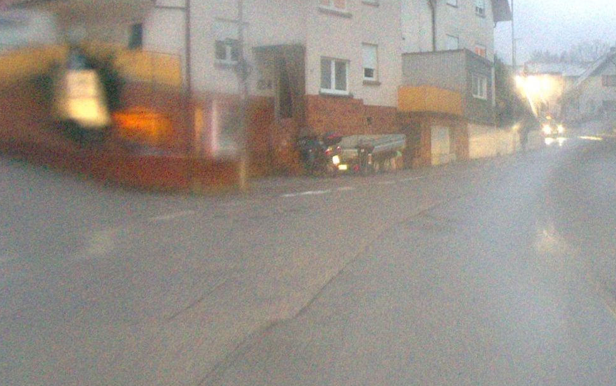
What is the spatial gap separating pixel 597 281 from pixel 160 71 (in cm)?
2200

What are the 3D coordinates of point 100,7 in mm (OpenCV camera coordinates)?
(-6515, -5591, 32965)

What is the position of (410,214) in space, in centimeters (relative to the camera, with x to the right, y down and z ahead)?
(171, 34, 1705)

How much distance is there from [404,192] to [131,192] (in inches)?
224

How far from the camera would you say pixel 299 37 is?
33.1 m

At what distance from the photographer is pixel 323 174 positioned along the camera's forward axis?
29.8 metres

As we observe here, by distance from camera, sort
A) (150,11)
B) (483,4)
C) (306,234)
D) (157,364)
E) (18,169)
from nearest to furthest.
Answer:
1. (157,364)
2. (306,234)
3. (18,169)
4. (150,11)
5. (483,4)

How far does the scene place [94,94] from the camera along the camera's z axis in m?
24.0

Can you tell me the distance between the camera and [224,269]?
36.7 feet

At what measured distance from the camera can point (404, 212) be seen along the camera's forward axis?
16975 millimetres

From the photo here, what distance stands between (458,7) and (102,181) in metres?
33.3

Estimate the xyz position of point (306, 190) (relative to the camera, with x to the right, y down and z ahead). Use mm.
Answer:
(-22, -45, 23195)

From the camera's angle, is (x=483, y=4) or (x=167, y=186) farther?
(x=483, y=4)

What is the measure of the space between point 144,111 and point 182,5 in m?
3.46

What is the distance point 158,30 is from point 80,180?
923cm

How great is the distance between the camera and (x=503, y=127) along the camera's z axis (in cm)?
4753

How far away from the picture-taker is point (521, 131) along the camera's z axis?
47.0m

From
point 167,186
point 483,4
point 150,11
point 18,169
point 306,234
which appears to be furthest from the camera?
point 483,4

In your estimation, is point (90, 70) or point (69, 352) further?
point (90, 70)

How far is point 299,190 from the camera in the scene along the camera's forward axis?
2283 cm

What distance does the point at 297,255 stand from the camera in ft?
38.0

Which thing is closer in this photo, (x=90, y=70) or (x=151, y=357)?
(x=151, y=357)

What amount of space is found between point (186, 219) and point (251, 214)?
4.53 ft
